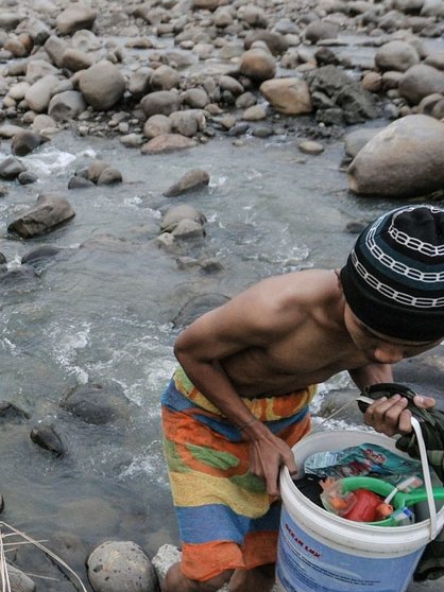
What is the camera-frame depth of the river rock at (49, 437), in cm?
413.3
